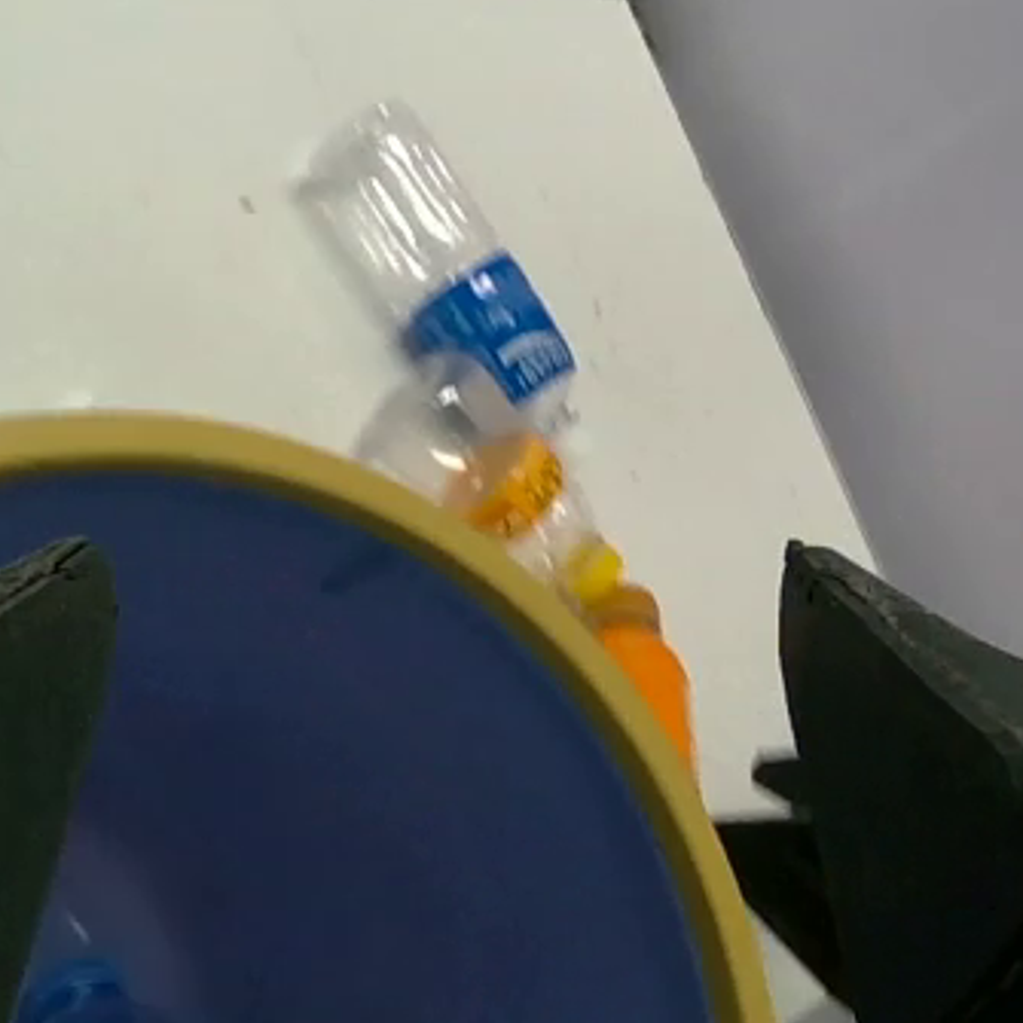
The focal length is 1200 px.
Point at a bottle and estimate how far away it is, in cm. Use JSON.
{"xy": [389, 200], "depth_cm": 63.5}
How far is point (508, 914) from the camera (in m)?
0.288
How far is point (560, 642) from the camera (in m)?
0.256
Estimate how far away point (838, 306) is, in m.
0.851
